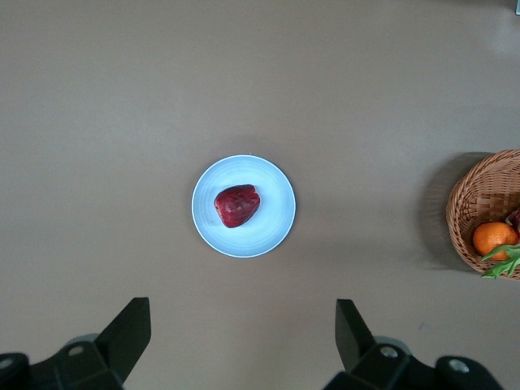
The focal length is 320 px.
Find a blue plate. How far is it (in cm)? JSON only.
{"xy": [249, 240], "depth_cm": 62.6}
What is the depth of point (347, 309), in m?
0.14
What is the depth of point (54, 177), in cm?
61.4
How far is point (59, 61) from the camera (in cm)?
59.1
